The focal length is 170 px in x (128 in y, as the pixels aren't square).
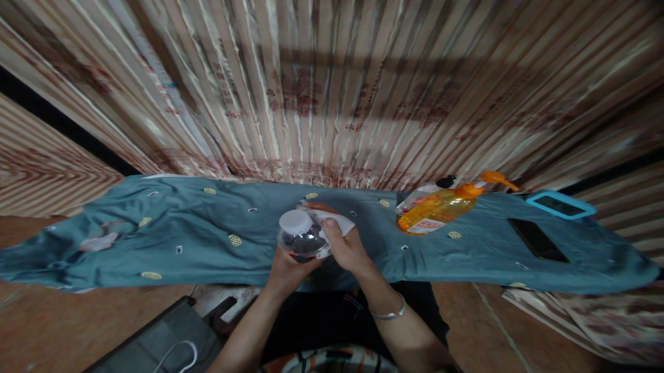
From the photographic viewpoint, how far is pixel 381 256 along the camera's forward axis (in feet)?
1.341

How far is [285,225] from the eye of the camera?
212 millimetres

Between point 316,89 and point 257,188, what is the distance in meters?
0.611

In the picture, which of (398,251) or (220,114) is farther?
(220,114)

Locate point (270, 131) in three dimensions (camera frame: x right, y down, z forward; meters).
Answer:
(-0.295, -0.417, 0.876)

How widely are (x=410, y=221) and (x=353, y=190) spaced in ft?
0.743

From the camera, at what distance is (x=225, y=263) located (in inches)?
14.47

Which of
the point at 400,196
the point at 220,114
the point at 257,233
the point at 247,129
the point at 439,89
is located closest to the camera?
the point at 257,233

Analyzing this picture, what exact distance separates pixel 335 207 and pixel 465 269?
0.384 meters

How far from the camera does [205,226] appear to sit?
42.7cm

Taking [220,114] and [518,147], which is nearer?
[220,114]

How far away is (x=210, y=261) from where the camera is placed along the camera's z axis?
36.7 cm

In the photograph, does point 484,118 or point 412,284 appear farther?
point 484,118

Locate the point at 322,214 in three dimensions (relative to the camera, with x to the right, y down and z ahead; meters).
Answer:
(-0.006, 0.046, 0.235)

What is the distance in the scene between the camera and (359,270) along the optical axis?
232 millimetres

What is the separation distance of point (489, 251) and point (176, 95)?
1323 millimetres

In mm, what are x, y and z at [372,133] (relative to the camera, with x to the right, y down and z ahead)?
(243, -403, 878)

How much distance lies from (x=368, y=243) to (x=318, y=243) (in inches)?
9.04

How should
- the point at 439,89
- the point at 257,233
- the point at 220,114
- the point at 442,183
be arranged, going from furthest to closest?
the point at 220,114 > the point at 439,89 > the point at 257,233 > the point at 442,183

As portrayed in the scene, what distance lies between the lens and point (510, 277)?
42.3 centimetres

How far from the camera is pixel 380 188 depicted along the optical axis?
1.085 metres

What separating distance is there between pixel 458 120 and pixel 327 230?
3.134 feet

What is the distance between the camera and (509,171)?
3.284 feet
